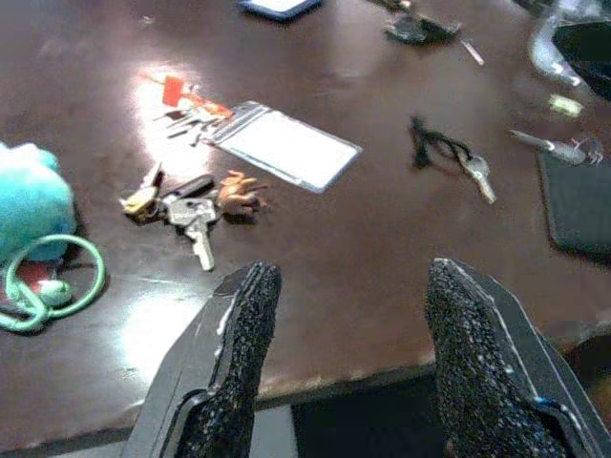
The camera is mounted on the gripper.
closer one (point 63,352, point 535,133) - Point 63,352
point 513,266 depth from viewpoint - 9.0 in
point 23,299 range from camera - 7.1 in
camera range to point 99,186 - 9.7 in
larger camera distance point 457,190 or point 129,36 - Point 129,36
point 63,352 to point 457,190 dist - 9.8 in
